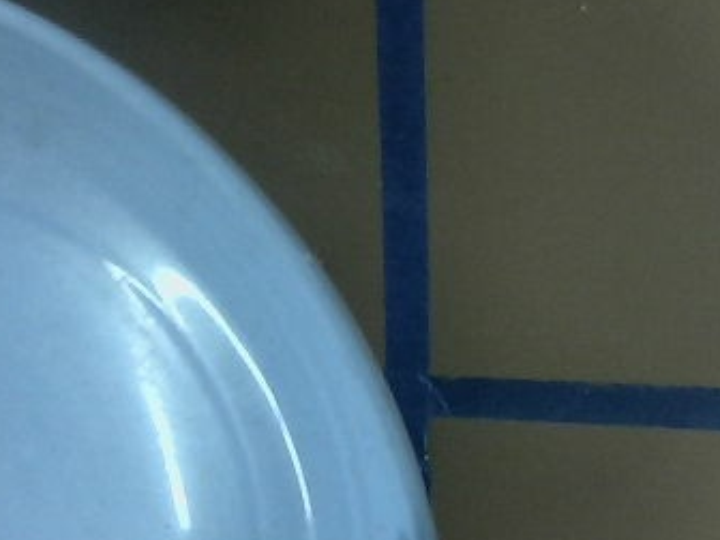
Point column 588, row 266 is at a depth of 21 cm.
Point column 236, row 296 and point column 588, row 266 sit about 8 cm from each other.
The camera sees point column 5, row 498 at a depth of 19 cm.
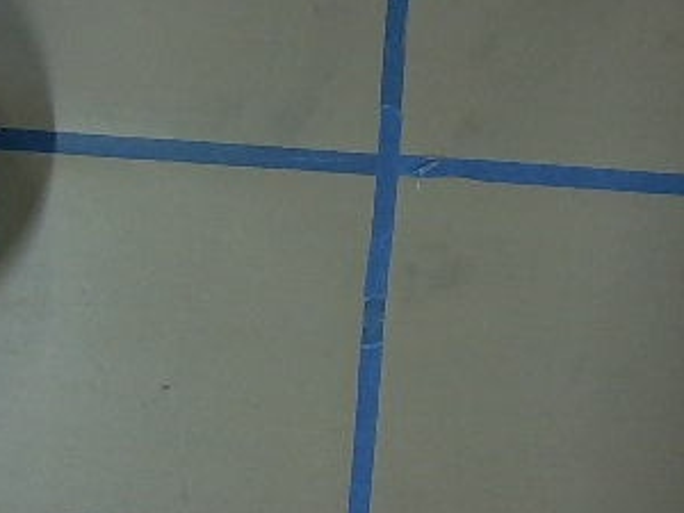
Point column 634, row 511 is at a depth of 51 cm.
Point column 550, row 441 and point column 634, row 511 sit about 5 cm from each other.
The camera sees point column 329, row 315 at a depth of 49 cm.
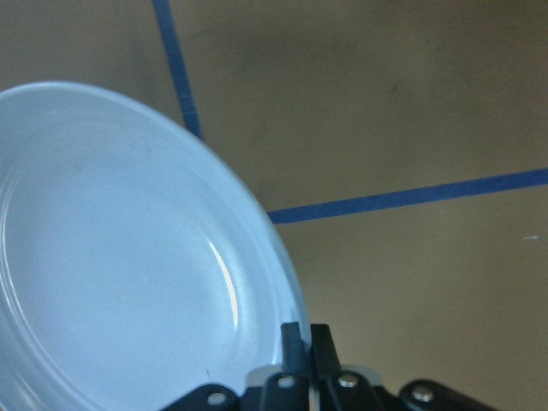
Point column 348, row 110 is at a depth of 24 cm.
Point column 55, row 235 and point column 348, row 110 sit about 18 cm from each other.
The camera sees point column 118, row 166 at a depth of 20 cm.
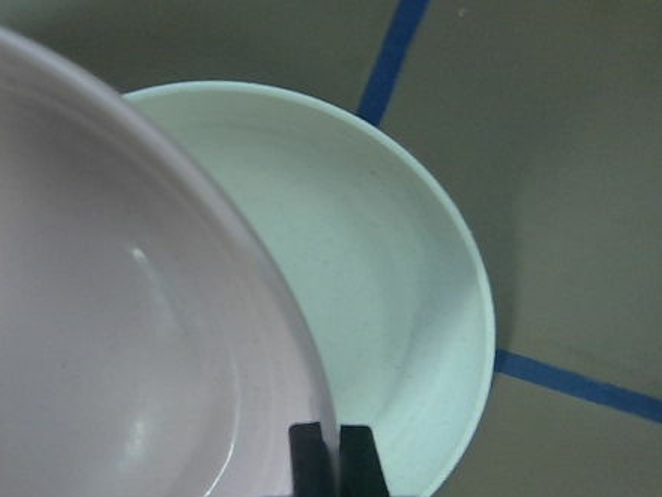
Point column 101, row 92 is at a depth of 16 cm.
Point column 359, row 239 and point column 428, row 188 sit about 4 cm from each other.
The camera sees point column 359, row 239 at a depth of 26 cm.
